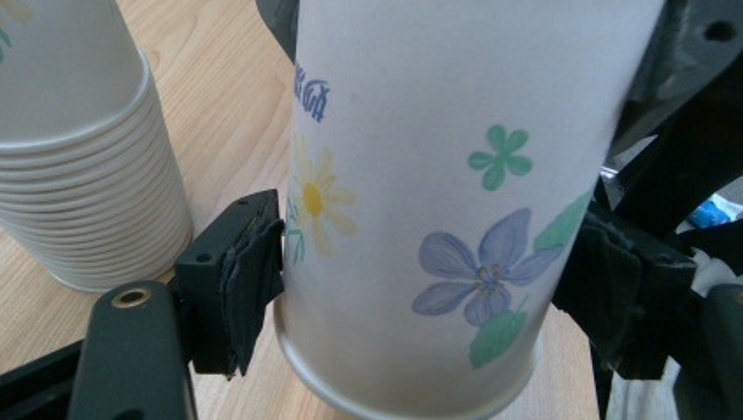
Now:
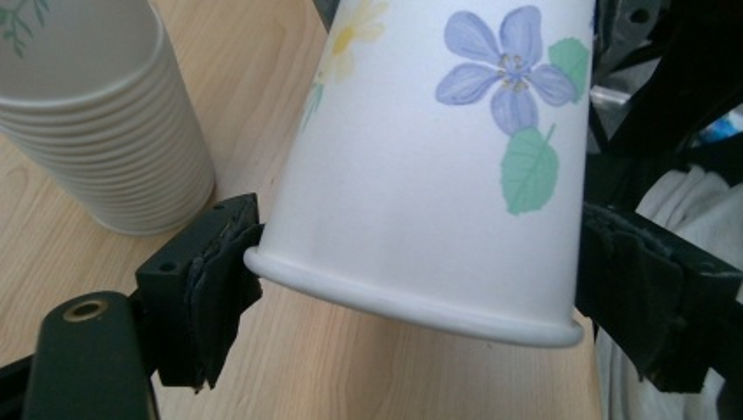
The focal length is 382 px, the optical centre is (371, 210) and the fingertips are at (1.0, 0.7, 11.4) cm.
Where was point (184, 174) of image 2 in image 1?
[157, 227]
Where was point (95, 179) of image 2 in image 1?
[54, 230]
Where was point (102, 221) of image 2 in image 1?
[56, 275]
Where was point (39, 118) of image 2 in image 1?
out of view
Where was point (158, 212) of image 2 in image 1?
[122, 268]
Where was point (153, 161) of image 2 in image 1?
[122, 213]
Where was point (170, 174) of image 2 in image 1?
[141, 227]
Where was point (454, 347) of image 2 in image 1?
out of view
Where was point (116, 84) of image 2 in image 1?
[89, 127]
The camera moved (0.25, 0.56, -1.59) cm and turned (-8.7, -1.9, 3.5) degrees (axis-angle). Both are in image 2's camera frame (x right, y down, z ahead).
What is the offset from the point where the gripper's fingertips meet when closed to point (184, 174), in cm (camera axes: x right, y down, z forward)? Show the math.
Match in image 1: (157, 227)
Lens distortion: small, but there's too little parallax to triangulate reliably
Depth ≈ 19.5 cm
Right of the camera = (x - centre x) · depth / focal length = (184 - 371) · 19.5 / 382 = -9.5 cm
Down from the camera = (y - centre y) · depth / focal length = (174 - 210) · 19.5 / 382 = -1.8 cm
From the fingertips = (right, down, depth) - fingertips = (-9.5, -1.8, 19.5) - (1.0, 0.7, 11.4) = (-10.5, -2.5, 8.1) cm
Between the fingers? no
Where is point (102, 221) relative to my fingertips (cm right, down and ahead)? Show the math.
Match in image 1: (56, 275)
Lens distortion: small
With the camera's turn undone = (56, 275) rotated by (8.7, 1.9, -3.5) degrees = (84, 233)
Parallax in x = 84 - 102 = -18 px
Pixels from centre = 84 - 371 = -287 px
Depth = (focal length · move right - pixels from centre · move ahead) / parallax = (382 · 0.25 - (-287) · (-1.59)) / (-18) = (95.5 - 456.33) / (-18) = -360.83 / (-18) = 20.0 cm
Right of the camera ≈ -14.3 cm
Down from the camera ≈ 0.6 cm
From the fingertips = (right, down, depth) - fingertips = (-14.3, 0.6, 20.0) - (1.0, 0.7, 11.4) = (-15.3, -0.1, 8.6) cm
Between the fingers? no
